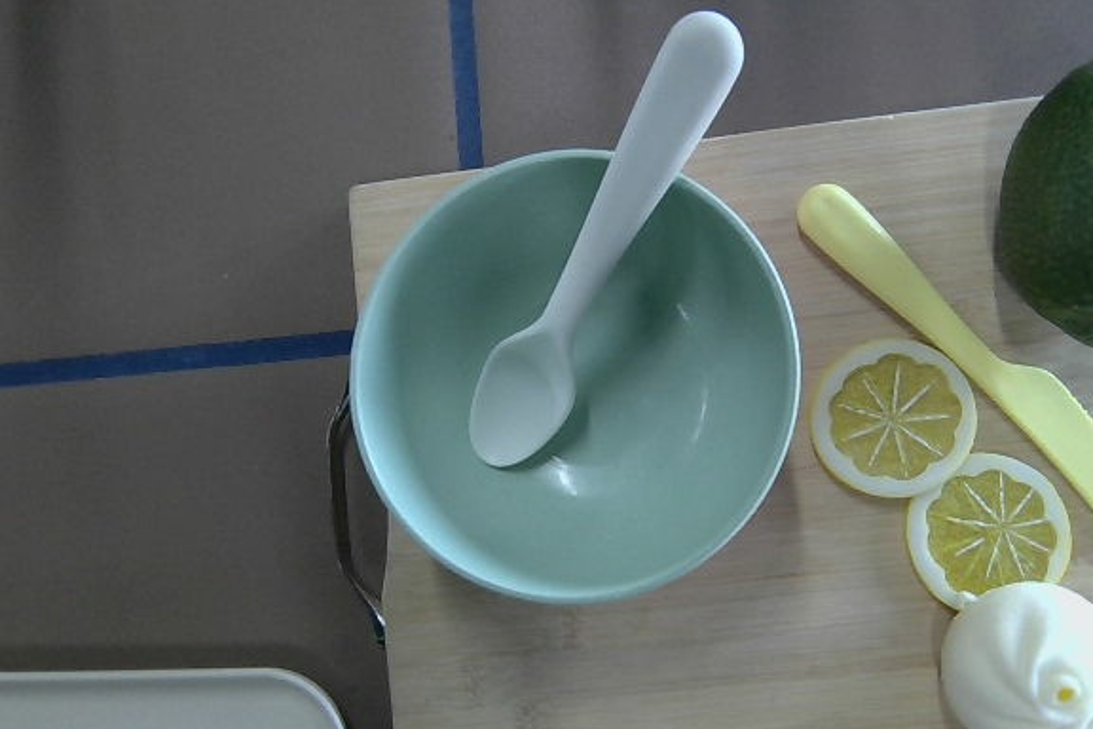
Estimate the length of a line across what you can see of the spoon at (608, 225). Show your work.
Physical size ≈ 16.0 cm
Endpoints: (490, 463), (715, 13)
Apparent size = √((715 − 490)² + (463 − 13)²) = 503 px
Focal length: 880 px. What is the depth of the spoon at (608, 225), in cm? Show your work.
Distance from the camera = focal length × physical size ÷ apparent size = 880 × 16.0 ÷ 503 = 28.0 cm
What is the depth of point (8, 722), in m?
0.36
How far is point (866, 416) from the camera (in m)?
0.32
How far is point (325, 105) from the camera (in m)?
0.36
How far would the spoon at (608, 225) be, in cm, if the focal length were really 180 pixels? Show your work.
Distance from the camera = focal length × physical size ÷ apparent size = 180 × 16.0 ÷ 503 = 5.7 cm
